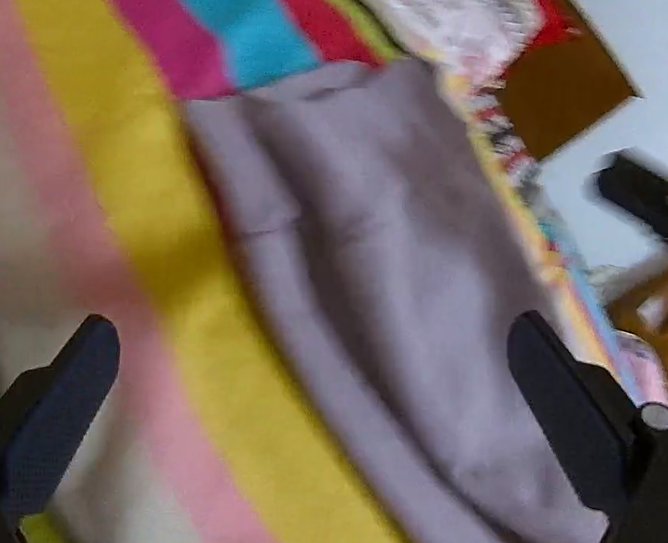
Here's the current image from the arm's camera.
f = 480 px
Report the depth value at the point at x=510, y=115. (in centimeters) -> Approx. 148.1 cm.
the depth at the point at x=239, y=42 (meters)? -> Approx. 0.212 m.
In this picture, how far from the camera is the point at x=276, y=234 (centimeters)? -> Approx. 17.8 cm.
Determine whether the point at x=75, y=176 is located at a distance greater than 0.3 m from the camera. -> Nope.
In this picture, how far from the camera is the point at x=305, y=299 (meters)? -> Approx. 0.178 m.
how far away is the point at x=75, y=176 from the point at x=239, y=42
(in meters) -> Approx. 0.114 m.
